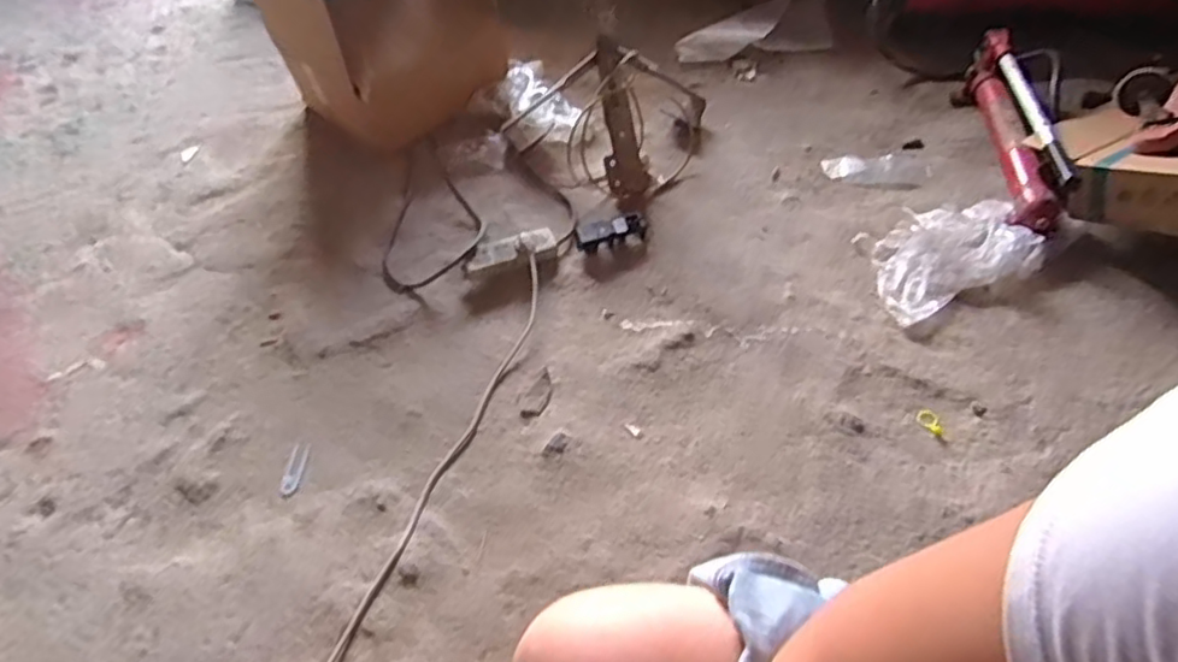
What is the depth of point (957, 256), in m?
1.169
